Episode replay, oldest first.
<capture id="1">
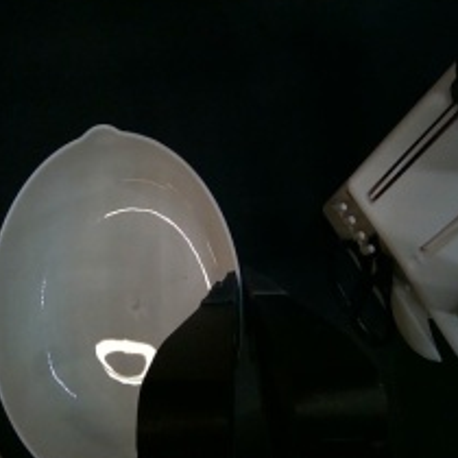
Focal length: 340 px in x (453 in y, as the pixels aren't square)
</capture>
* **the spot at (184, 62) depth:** 282 mm
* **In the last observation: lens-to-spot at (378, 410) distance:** 71 mm
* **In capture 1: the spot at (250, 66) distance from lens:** 278 mm
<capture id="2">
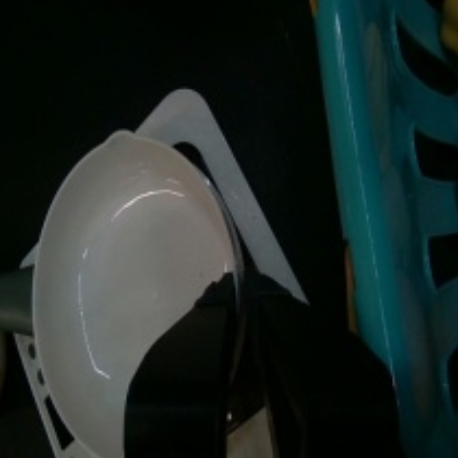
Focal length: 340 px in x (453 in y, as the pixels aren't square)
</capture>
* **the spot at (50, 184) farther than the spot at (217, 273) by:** 90 mm
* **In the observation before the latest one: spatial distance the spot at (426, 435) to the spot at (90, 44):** 346 mm
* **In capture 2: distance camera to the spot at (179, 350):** 86 mm
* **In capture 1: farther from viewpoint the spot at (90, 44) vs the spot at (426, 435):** the spot at (90, 44)
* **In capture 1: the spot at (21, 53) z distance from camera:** 291 mm
